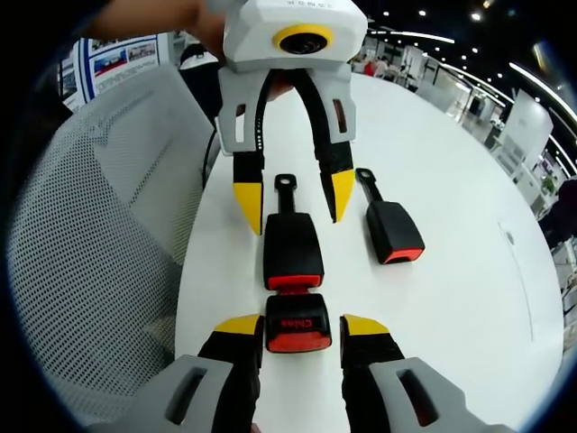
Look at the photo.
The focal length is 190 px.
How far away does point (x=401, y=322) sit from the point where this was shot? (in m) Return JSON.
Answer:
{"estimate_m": 0.15}
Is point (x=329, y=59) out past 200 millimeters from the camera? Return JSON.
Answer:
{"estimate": false}
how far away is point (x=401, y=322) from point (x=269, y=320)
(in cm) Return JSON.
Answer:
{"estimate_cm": 13}
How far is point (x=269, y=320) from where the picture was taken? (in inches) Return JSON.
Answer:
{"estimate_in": 5}
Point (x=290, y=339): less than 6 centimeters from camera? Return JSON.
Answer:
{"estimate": false}
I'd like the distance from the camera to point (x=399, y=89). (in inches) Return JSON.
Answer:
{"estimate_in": 38}
